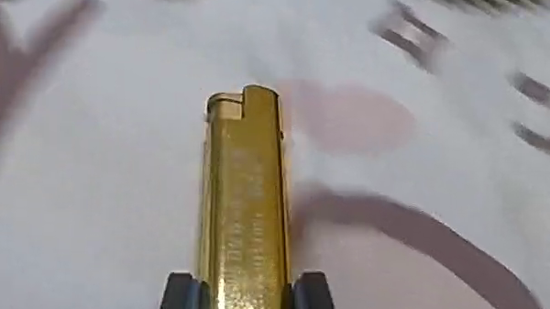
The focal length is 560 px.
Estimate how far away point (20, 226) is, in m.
0.127
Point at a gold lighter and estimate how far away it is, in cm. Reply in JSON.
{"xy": [245, 237], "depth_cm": 12.8}
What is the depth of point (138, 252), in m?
0.129
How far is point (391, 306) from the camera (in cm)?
13.2
